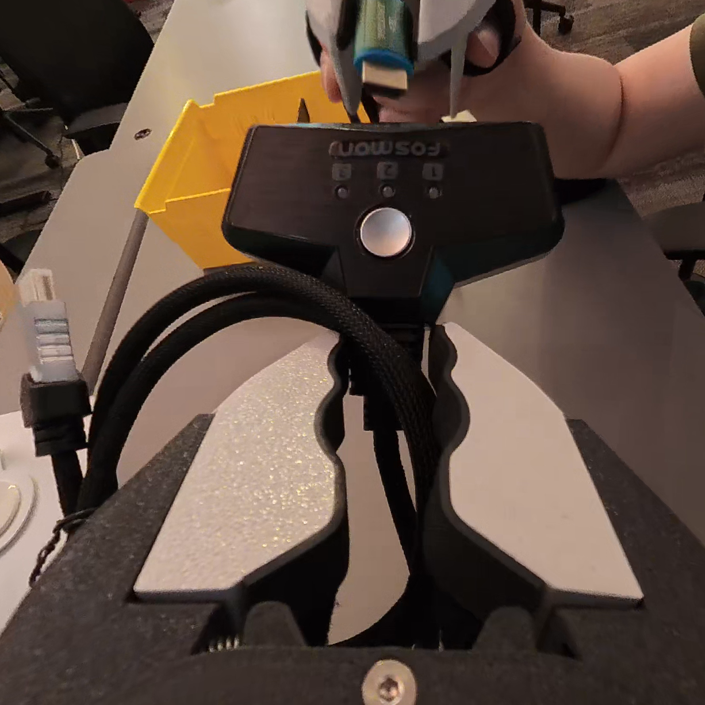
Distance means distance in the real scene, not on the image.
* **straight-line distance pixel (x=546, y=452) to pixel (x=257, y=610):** 5 centimeters
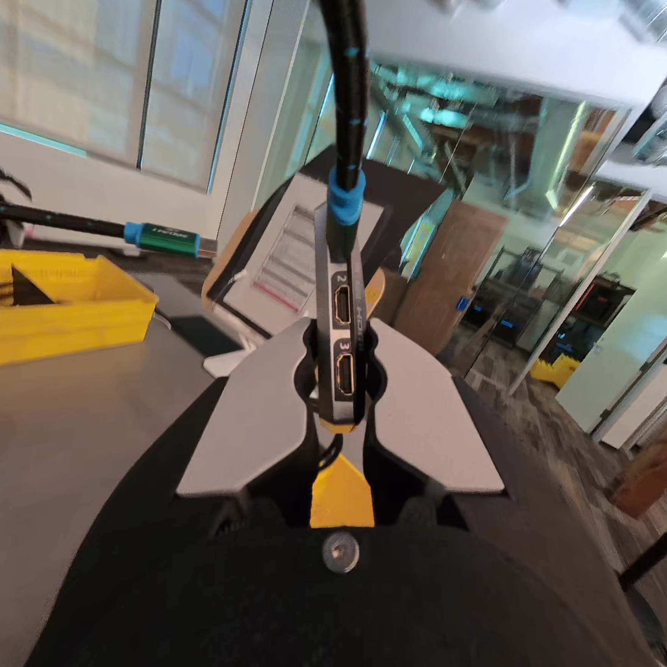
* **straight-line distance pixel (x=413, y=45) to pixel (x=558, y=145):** 236 centimeters
